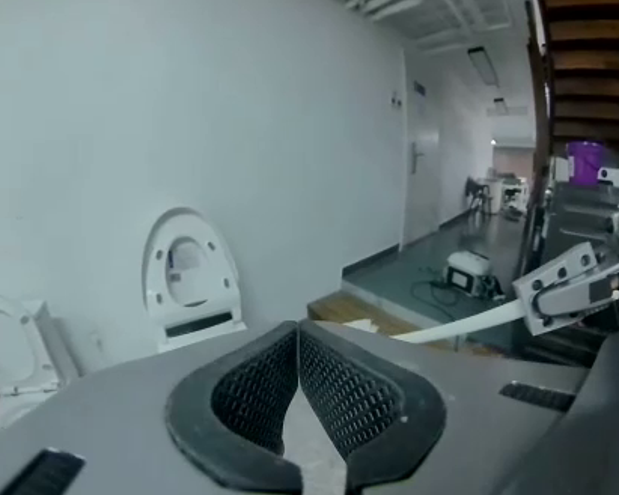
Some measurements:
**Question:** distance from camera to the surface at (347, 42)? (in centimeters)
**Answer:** 130.4 centimeters

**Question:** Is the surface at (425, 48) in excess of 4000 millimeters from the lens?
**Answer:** No

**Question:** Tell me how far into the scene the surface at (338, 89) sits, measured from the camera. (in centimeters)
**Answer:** 136.0 centimeters

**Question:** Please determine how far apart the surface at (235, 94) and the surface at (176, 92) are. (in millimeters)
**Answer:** 302 millimeters

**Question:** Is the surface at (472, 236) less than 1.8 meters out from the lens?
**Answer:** No

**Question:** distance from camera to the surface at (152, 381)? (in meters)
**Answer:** 0.061 meters

